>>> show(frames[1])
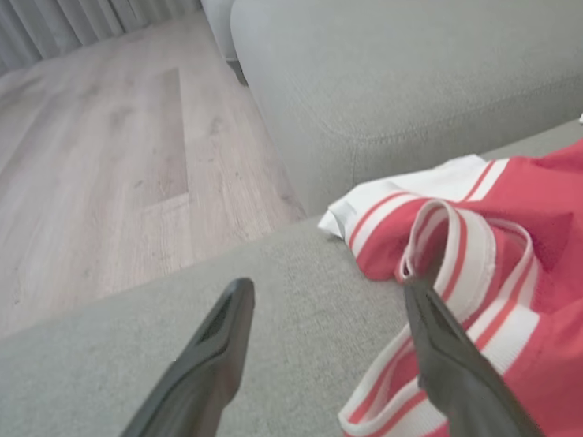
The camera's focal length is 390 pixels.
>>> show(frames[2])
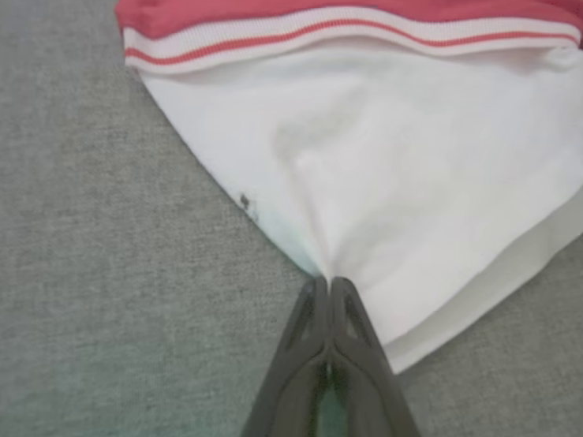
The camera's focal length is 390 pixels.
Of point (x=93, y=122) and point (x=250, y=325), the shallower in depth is point (x=250, y=325).
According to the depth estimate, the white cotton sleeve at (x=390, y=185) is 12 cm from the camera.
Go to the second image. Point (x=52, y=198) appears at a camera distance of 12 cm.
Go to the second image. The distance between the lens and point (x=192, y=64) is 13 cm.
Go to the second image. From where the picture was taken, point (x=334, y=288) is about 10 cm away.
